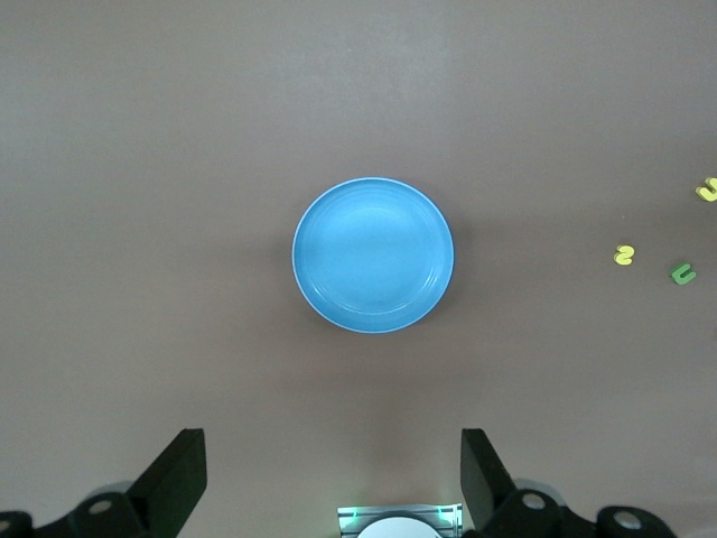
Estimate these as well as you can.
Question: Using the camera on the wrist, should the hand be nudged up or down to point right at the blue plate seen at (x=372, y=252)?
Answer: Up.

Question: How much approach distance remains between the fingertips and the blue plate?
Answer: 38.9 cm.

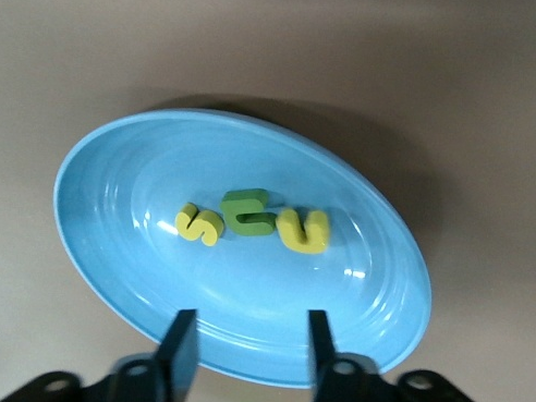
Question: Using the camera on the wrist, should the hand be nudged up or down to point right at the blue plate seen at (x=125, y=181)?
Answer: Up.

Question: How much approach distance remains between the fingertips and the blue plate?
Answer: 5.6 cm.

